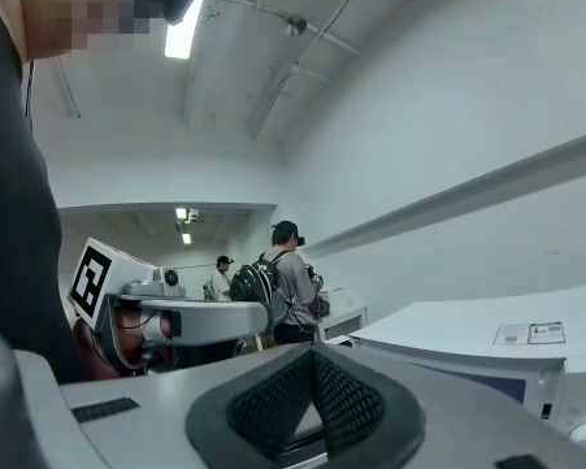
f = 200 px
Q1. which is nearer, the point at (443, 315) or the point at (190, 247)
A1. The point at (443, 315) is closer to the camera.

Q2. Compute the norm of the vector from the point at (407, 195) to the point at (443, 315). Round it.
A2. I get 4 feet.

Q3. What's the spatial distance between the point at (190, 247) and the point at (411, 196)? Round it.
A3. Just about 19 feet.

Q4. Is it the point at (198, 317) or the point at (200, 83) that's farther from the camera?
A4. That's the point at (200, 83).

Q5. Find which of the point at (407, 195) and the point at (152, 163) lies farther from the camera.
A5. The point at (152, 163) lies farther out.

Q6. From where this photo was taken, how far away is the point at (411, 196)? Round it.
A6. I'd estimate 4 feet.

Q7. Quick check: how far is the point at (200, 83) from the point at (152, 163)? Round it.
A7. roughly 3 feet

